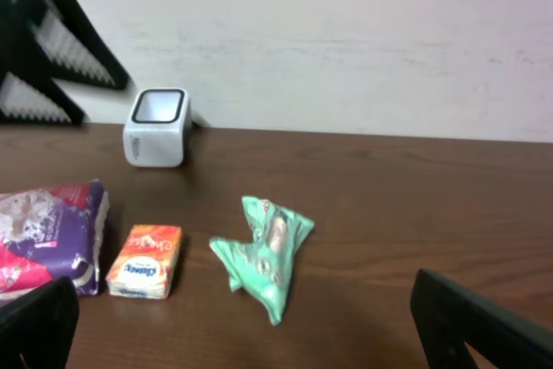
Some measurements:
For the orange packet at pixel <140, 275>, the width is 5 cm.
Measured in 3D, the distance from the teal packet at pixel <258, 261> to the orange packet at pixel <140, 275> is 10 cm.
